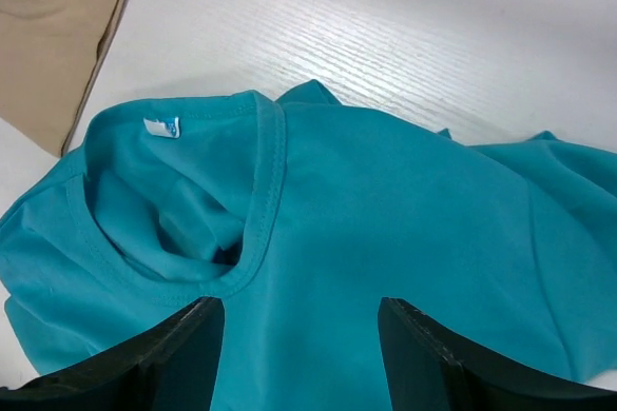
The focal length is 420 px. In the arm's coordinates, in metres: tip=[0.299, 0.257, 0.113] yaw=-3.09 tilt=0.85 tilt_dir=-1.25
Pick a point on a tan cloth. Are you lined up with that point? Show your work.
Tan cloth: pixel (34, 50)
Spot straight below the gripper: (332, 287)
Offset right in the picture: about -0.244 m
Offset up in the picture: about 0.168 m
Picture right, in the arm's axes = (cos(yaw), sin(yaw)) = (cos(-3.09), sin(-3.09)) = (-0.999, -0.052)
Picture up, in the arm's axes = (-sin(yaw), cos(yaw)) = (0.052, -0.999)
Move = offset right * picture right + offset up * picture up = -0.244 * (-0.999, -0.052) + 0.168 * (0.052, -0.999) = (0.252, -0.155) m
Target = tip + move = (0.299, 0.257) + (0.252, -0.155) = (0.551, 0.102) m
Length of the move = sqrt(0.252^2 + (-0.155)^2) = 0.296 m
Lined up (within 0.02 m)? 0.296 >= 0.02, so no
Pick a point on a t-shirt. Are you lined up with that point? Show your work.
T-shirt: pixel (301, 208)
Spot straight below the gripper: (332, 287)
Offset right in the picture: about -0.013 m
Offset up in the picture: about 0.038 m
Picture right, in the arm's axes = (cos(yaw), sin(yaw)) = (cos(-3.09), sin(-3.09)) = (-0.999, -0.052)
Picture up, in the arm's axes = (-sin(yaw), cos(yaw)) = (0.052, -0.999)
Move = offset right * picture right + offset up * picture up = -0.013 * (-0.999, -0.052) + 0.038 * (0.052, -0.999) = (0.015, -0.037) m
Target = tip + move = (0.299, 0.257) + (0.015, -0.037) = (0.314, 0.220) m
Length of the move = sqrt(0.015^2 + (-0.037)^2) = 0.040 m
Lined up (within 0.02 m)? 0.040 >= 0.02, so no
